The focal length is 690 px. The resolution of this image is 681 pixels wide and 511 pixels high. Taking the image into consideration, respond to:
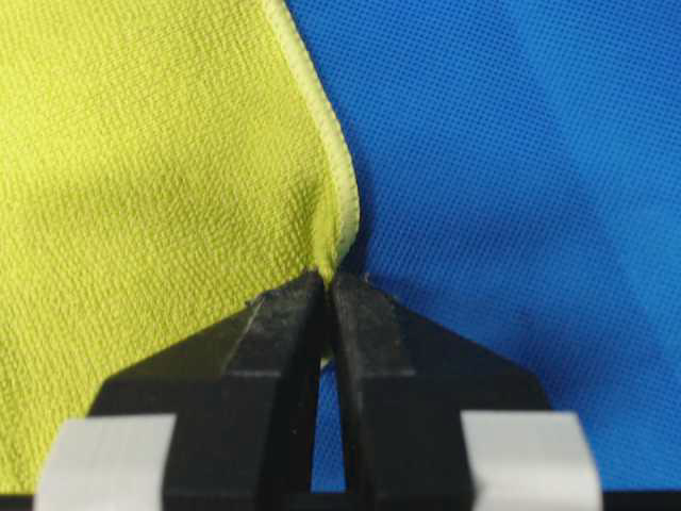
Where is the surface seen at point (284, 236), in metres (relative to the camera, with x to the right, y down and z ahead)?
(-0.012, -0.007, 0.167)

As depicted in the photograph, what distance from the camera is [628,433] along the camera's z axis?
0.511 feet

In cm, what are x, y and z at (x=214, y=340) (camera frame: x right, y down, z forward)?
(-1.8, 1.1, 10.4)

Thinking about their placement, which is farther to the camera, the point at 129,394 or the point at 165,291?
the point at 165,291

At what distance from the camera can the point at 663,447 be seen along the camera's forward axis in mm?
156

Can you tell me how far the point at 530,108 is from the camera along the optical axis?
0.158m

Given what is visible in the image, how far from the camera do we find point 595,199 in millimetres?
158

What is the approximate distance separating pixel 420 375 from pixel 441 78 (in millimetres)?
92

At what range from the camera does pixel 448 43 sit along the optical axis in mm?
159

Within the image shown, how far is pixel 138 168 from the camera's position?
0.168 meters

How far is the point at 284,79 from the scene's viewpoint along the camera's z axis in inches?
6.74

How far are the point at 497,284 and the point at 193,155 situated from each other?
3.10 inches

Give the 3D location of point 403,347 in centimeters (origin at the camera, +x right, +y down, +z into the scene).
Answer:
(1.0, 1.2, 9.9)

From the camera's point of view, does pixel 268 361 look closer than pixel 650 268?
Yes

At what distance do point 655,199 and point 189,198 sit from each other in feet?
0.357

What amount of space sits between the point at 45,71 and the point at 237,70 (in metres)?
0.048

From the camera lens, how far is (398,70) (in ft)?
0.522

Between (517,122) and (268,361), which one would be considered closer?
(268,361)

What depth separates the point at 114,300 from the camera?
168mm

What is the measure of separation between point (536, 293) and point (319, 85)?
2.83 inches

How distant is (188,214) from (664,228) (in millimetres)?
111
